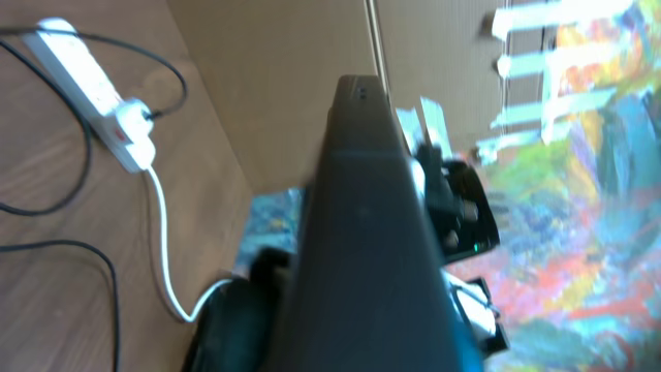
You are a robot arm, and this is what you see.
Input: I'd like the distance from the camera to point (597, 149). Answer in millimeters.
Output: 991 mm.
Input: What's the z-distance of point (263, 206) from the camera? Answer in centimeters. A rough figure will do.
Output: 107 cm.
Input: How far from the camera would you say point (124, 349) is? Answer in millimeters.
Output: 416 mm.
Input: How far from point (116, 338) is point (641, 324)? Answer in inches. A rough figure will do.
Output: 82 in.
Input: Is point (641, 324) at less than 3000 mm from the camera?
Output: Yes.
